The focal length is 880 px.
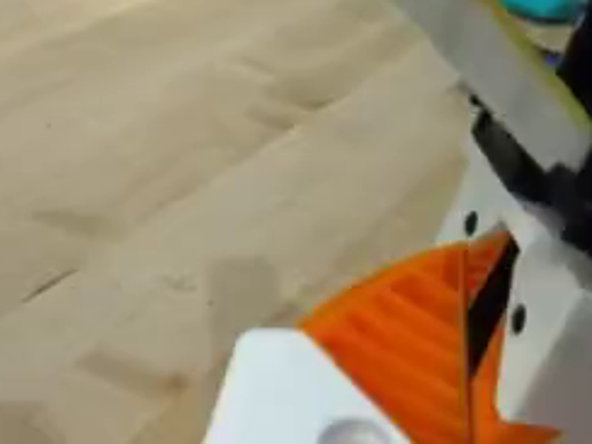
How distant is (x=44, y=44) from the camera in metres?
0.626

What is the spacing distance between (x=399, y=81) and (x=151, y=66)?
16.5cm

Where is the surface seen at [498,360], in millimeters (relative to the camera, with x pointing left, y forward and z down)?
(-63, 270, 43)

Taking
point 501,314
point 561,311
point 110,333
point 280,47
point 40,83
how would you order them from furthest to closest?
point 280,47, point 40,83, point 110,333, point 501,314, point 561,311

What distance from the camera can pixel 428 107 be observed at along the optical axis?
58.7cm

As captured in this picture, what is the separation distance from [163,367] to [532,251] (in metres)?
0.192

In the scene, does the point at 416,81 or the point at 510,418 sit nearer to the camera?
the point at 510,418

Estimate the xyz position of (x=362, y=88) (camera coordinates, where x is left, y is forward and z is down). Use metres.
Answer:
(-0.046, 0.604, -0.091)

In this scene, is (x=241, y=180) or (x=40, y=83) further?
(x=40, y=83)

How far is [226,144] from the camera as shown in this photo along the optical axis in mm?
537

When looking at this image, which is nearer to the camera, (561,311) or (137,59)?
(561,311)

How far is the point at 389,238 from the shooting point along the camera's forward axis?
0.467m

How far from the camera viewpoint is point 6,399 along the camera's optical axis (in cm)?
37.4

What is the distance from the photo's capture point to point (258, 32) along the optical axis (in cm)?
66.5

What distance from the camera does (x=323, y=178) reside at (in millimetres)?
512

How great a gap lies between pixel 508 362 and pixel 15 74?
16.60 inches

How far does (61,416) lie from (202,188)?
16.6cm

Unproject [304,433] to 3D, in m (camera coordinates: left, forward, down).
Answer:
(-0.001, 0.110, 0.026)

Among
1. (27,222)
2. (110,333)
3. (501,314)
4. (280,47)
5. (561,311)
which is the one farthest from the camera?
(280,47)

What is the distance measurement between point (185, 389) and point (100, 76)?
279 millimetres

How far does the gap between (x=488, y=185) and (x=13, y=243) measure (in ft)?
0.854

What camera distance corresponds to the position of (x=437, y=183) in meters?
0.512

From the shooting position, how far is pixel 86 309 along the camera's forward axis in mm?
417
